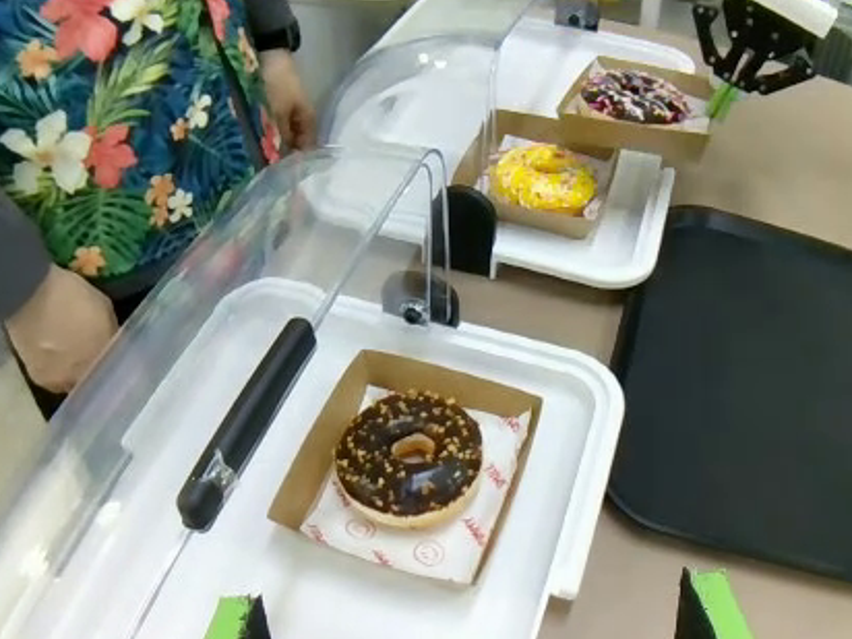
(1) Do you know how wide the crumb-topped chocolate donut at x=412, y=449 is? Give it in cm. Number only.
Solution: 9.1
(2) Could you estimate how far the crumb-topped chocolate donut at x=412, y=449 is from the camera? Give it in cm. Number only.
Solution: 47.1
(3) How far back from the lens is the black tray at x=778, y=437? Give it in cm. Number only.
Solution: 50.7
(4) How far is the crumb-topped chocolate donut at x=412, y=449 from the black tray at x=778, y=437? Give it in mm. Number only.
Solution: 267
